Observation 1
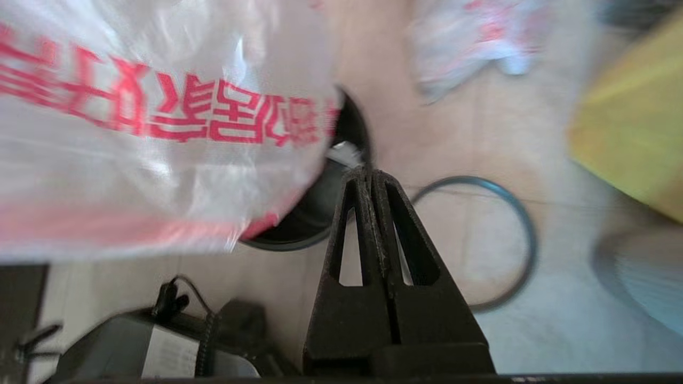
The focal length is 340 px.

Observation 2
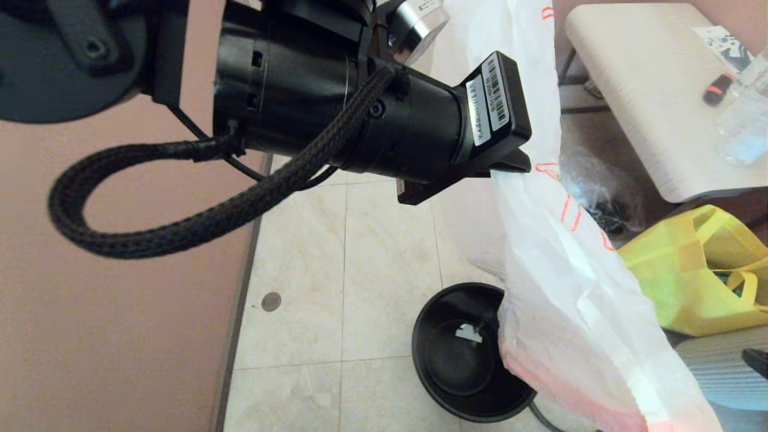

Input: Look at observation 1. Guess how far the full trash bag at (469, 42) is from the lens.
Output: Around 61.1 cm.
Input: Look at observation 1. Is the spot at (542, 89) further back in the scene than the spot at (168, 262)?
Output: No.
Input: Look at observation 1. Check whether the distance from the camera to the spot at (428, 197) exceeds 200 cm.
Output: No.
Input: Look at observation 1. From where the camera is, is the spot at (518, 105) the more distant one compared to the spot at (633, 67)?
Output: Yes.
